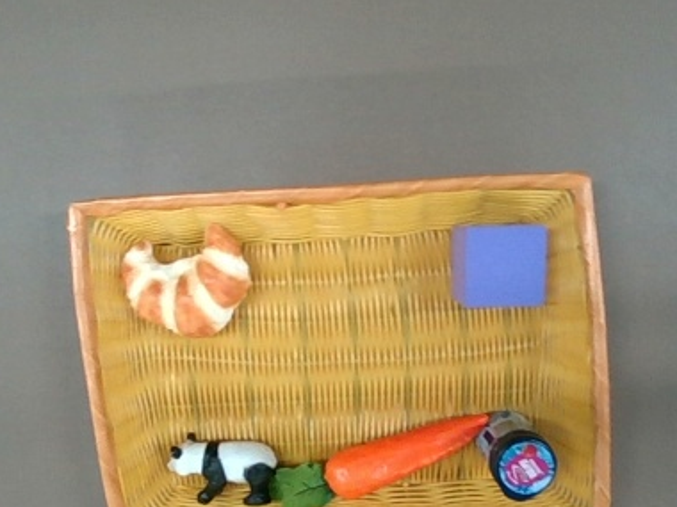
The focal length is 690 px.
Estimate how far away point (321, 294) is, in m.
0.58
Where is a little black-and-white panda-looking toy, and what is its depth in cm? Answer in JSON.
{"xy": [223, 465], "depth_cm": 57.0}
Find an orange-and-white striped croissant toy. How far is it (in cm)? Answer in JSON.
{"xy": [191, 296], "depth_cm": 53.6}
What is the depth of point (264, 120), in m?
0.57
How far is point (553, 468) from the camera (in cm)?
51.1
